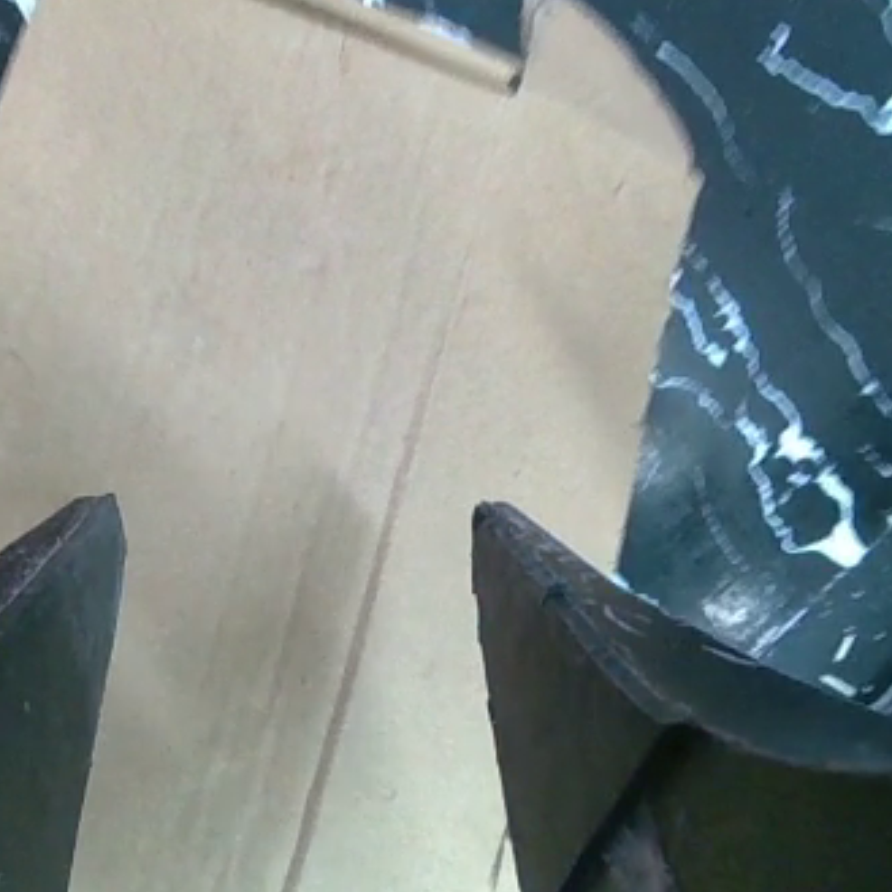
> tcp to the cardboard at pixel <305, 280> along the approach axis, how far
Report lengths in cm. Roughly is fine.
6 cm
